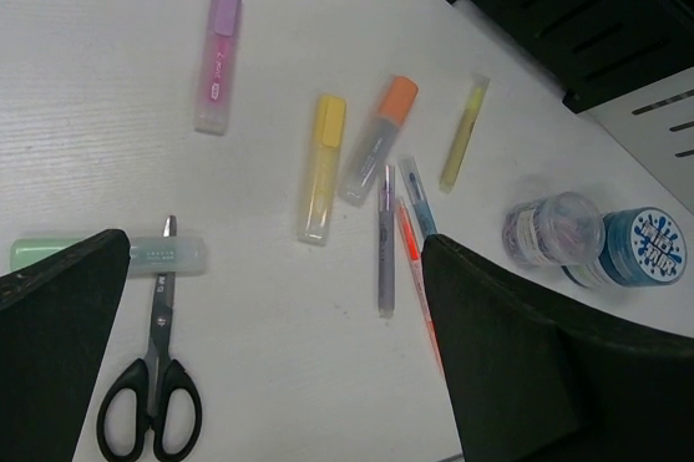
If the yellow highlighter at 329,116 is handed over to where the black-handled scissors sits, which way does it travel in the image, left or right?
left
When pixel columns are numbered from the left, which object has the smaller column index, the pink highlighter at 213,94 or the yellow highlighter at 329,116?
the pink highlighter
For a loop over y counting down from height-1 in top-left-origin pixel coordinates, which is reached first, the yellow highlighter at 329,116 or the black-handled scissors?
the black-handled scissors
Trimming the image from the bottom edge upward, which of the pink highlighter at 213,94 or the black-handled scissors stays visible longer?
the pink highlighter
